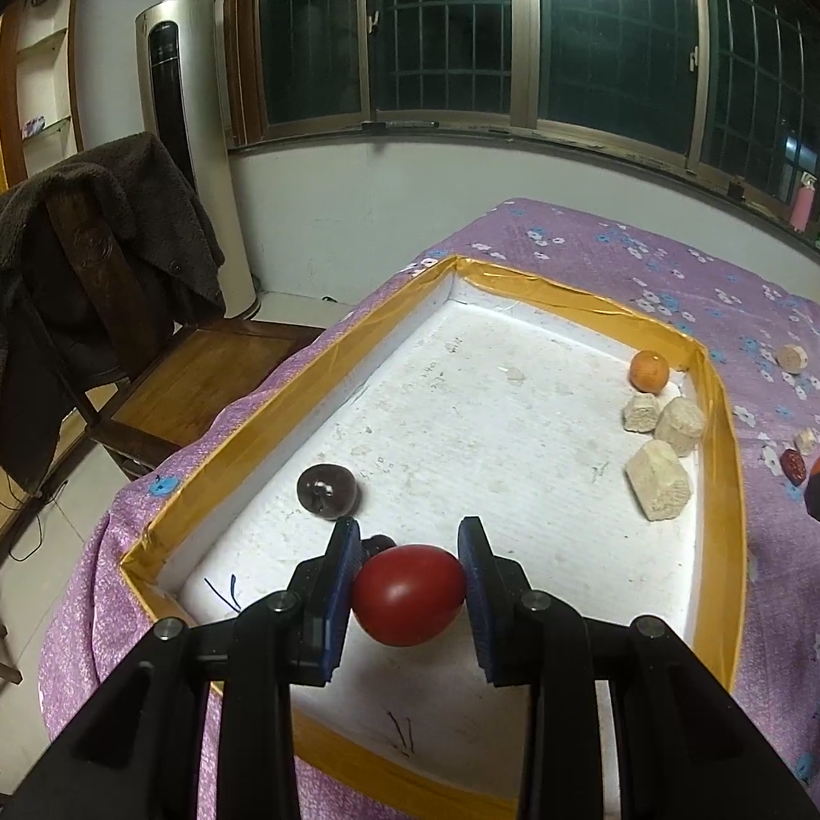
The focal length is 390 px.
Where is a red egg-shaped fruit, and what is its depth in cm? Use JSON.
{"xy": [410, 597], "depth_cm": 8.8}
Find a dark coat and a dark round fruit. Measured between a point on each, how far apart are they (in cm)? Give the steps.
Dark coat: at (91, 303), depth ≈ 54.5 cm
Dark round fruit: at (328, 491), depth ≈ 16.3 cm
Difference in the image plane ≈ 64.5 cm
Depth difference = 54.5 - 16.3 = 38.2 cm
Distance = √(difference in the image plane² + depth difference²) = √(64.5² + 38.2²) = 75.0 cm
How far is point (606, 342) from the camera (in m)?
0.269
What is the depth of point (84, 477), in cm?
109.1
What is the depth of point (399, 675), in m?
0.126
